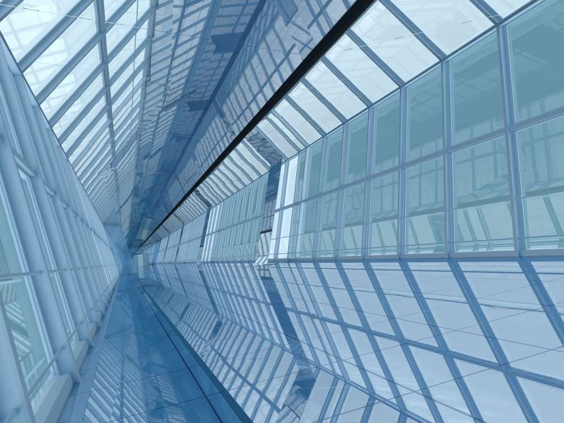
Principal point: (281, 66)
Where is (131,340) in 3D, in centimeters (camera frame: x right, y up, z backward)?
(-187, -341, -580)

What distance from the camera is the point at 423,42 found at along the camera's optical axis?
9.21 meters

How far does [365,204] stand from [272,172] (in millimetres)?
8108

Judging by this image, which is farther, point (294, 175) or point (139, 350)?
point (294, 175)

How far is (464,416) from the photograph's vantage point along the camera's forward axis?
2.16m

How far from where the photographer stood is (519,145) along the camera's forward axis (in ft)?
146

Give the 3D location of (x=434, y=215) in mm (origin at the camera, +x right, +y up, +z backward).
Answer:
(12443, -12122, -37964)

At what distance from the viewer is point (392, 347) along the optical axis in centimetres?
354

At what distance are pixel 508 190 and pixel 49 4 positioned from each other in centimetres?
4440

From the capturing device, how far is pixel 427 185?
3905 cm

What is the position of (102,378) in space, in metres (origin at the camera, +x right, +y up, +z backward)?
(-1.56, -2.71, -4.05)

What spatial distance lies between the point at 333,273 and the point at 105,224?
10611 mm

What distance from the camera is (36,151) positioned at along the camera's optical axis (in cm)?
825

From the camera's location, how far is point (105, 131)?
12.3 metres

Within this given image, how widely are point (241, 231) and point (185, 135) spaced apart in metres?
40.8

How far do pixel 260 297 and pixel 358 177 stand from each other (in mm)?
30640

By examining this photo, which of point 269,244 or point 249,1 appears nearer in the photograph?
point 249,1

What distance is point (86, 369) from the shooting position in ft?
14.7

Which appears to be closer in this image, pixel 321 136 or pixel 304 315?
pixel 304 315

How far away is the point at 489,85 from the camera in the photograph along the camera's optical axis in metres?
46.7

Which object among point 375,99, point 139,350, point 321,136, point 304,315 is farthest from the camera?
point 321,136

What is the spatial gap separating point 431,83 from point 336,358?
1744 inches

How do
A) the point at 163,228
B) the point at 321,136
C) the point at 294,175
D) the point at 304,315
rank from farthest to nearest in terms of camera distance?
the point at 163,228, the point at 294,175, the point at 321,136, the point at 304,315
